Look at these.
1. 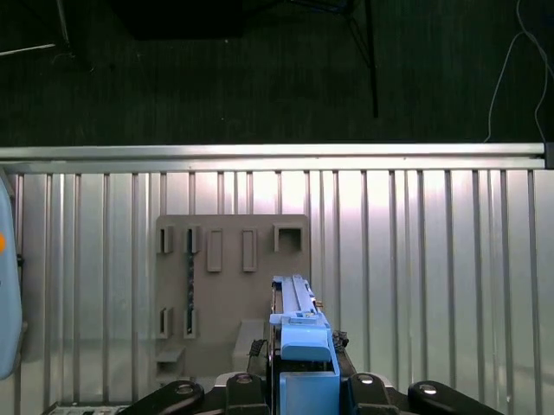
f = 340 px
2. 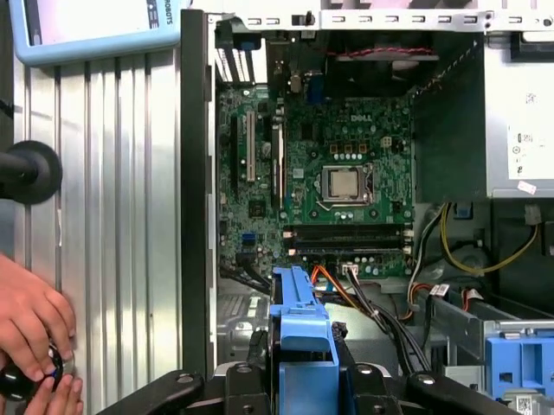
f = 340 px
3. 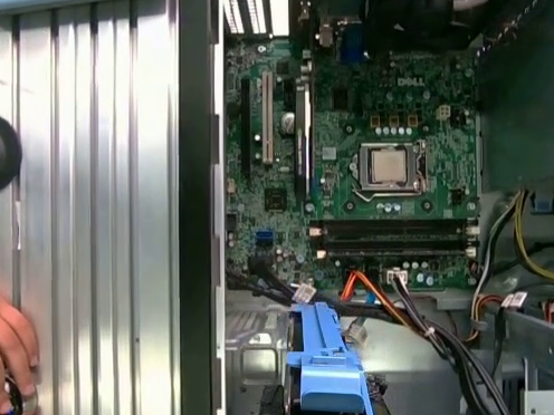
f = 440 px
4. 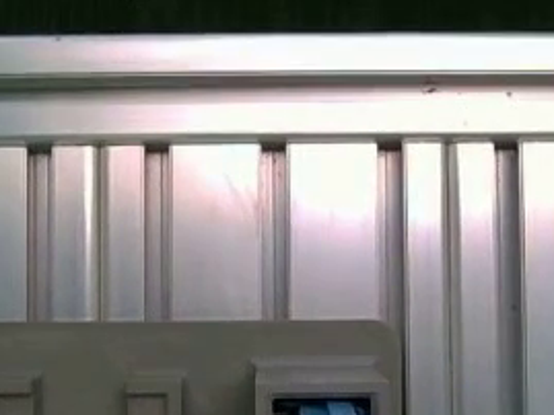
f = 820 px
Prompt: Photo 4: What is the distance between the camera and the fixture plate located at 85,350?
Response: 0.262 m

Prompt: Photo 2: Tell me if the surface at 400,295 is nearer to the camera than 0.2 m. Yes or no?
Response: No

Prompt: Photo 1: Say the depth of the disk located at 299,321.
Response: 0.134 m

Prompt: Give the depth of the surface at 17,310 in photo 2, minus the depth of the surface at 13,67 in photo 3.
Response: -0.078 m

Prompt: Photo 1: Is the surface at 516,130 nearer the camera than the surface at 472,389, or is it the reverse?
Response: The surface at 472,389

